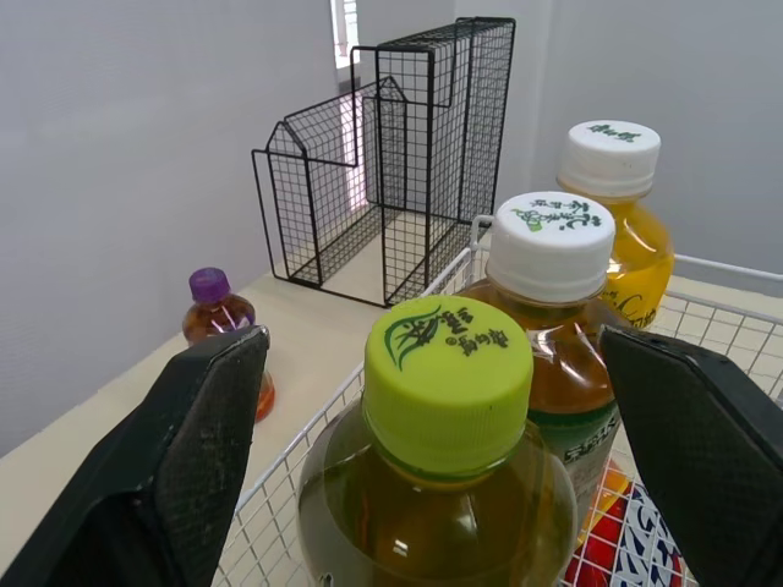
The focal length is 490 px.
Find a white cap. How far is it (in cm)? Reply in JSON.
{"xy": [553, 237], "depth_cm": 11.6}
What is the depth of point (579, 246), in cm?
11.4
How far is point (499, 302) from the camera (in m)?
0.132
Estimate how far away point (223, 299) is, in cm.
40.4
